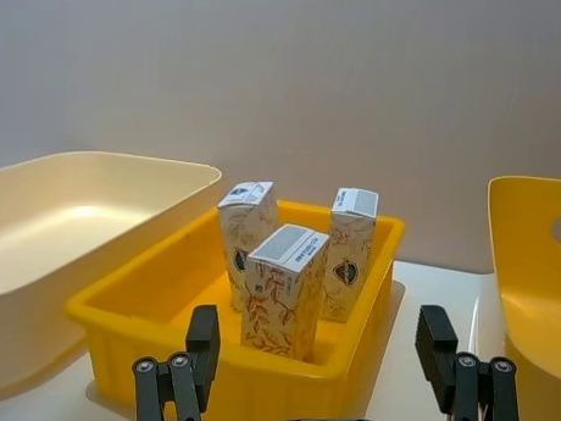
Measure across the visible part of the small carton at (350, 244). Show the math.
Physical size ≈ 10.8 cm
Endpoints: (342, 320), (356, 190)
Size in the image = √((356 − 342)² + (320 − 190)²) = 131 px
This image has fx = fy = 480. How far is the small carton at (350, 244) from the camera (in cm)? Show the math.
Depth = focal length × physical size / size in the image = 480 × 10.8 / 131 = 39.6 cm
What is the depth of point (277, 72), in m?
0.504
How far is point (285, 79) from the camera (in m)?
0.503
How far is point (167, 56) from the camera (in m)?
0.543
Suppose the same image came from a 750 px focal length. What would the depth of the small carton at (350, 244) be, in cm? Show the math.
Depth = focal length × physical size / size in the image = 750 × 10.8 / 131 = 61.8 cm
